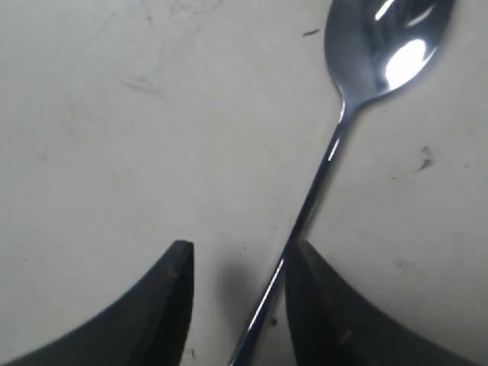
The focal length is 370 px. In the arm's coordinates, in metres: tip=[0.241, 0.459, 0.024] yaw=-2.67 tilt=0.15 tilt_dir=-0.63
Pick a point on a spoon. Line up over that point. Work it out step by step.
Spoon: pixel (381, 53)
Spot straight below the gripper: (243, 251)
Offset right in the image ≈ 0.041 m
Offset up in the image ≈ 0.068 m
Image right, in the arm's axes = (cos(yaw), sin(yaw)) = (cos(-2.67), sin(-2.67)) = (-0.891, -0.454)
Image up, in the arm's axes = (-sin(yaw), cos(yaw)) = (0.454, -0.891)
Move = offset right × image right + offset up × image up = 0.041 × (-0.891, -0.454) + 0.068 × (0.454, -0.891) = (-0.006, -0.079) m
New position = tip + move = (0.241, 0.459) + (-0.006, -0.079) = (0.235, 0.380) m
Length of the move = √((-0.006)² + (-0.079)²) = 0.079 m
Lined up before the move (within 0.02 m)? 0.079 ≥ 0.02, so no
